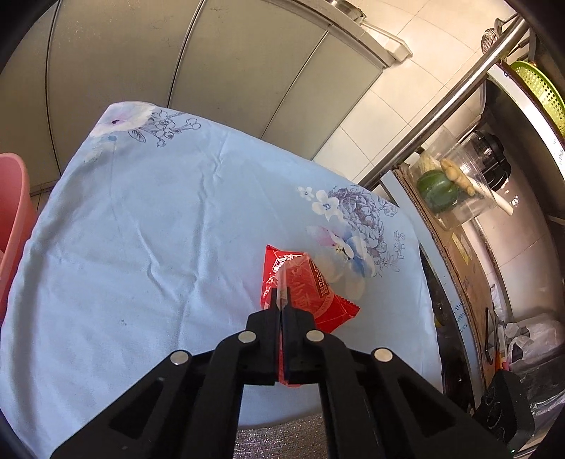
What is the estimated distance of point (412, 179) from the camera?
0.413 meters

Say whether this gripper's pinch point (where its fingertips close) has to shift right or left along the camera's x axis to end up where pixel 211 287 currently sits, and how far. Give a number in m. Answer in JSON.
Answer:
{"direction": "left", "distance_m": 0.053}

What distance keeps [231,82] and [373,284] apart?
66.1cm

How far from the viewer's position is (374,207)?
0.322 meters

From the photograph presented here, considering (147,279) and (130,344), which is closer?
(130,344)

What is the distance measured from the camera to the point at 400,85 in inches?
24.98

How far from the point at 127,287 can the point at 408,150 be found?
0.522m

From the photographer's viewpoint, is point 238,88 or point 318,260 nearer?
point 318,260

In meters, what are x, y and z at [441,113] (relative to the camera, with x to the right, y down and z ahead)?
(0.331, -0.260, 0.298)

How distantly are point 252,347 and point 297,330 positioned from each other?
0.072 ft

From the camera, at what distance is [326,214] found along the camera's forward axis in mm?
269

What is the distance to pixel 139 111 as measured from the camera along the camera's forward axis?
0.187 metres

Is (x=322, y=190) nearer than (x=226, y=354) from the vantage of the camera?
No

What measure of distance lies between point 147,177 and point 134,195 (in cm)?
2.4

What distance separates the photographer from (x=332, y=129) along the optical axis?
94.9 centimetres

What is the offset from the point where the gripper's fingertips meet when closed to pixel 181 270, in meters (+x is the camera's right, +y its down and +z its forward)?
(-0.076, -0.011, 0.022)

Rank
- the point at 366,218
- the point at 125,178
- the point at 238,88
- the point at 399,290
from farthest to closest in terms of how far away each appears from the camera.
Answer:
the point at 238,88 > the point at 366,218 > the point at 399,290 > the point at 125,178

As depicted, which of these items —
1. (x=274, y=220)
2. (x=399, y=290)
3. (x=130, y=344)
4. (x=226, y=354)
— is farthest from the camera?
(x=399, y=290)

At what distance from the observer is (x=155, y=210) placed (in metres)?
0.164

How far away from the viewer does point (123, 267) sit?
129mm

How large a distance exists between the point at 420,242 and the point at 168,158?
1.575 feet

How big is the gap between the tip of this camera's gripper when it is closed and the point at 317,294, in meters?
0.030

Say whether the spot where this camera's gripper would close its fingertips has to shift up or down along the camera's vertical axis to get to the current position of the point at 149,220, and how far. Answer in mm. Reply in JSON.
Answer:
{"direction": "up", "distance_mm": 51}

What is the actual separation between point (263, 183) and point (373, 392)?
222mm

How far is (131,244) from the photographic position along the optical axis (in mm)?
140

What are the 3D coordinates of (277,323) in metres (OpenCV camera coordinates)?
(-0.002, 0.037, 0.092)

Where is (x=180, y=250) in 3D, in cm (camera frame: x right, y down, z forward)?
(-8.0, 0.8, 16.0)
